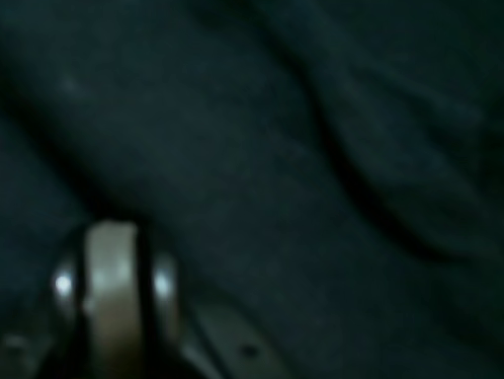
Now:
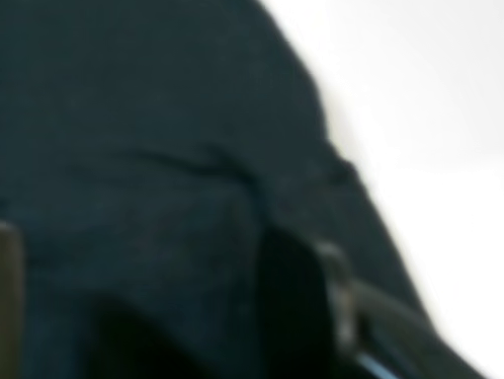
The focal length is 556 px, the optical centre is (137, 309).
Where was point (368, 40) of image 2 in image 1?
out of view
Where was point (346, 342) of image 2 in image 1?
on the gripper
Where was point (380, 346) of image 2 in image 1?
on the gripper
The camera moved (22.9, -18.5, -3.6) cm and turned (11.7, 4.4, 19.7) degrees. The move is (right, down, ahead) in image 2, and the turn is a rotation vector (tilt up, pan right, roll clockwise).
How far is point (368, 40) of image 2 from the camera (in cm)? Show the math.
In image 1: out of view, so can't triangulate
Estimated depth ≈ 14.6 cm
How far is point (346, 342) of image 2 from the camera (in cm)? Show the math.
In image 1: it moves with the camera, so can't triangulate
Estimated depth ≈ 7.8 cm
